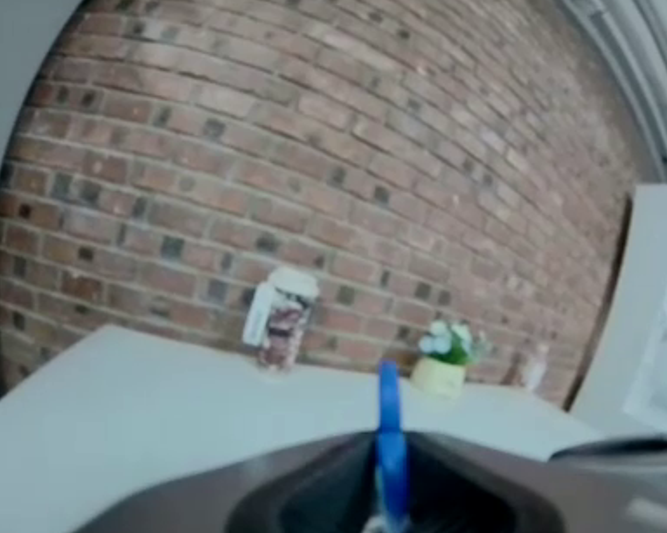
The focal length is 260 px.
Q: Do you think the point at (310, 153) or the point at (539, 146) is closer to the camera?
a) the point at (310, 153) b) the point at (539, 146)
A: a
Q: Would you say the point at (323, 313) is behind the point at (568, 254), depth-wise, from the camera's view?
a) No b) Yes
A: a
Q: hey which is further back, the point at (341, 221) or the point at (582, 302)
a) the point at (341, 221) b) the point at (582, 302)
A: b
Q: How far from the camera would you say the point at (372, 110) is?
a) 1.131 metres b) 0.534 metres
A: b
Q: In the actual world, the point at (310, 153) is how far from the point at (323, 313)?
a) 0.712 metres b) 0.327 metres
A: b
